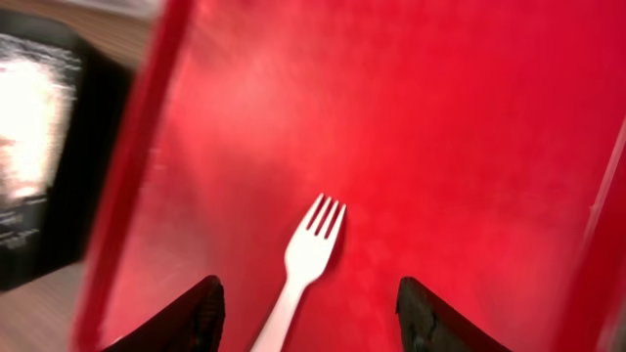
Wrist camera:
To reach the red tray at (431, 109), how far do I go left or right, up or down, forward or back?
Move 7.1 centimetres to the right, 2.9 centimetres up and 11.4 centimetres forward.
What's the along-axis gap between the gripper tips and the white fork?
8.6 centimetres along the approach axis.
Tell me if the tool tip is pointed at the white fork with no more than 4 centimetres of miss. True or false?
false
